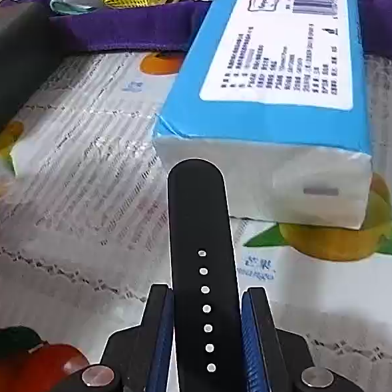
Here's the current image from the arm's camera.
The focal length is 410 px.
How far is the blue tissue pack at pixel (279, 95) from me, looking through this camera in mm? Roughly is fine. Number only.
161
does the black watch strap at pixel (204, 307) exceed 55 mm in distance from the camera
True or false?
True
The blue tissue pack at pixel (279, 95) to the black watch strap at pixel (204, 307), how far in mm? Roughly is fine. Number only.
91
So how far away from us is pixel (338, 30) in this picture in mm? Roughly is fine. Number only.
185
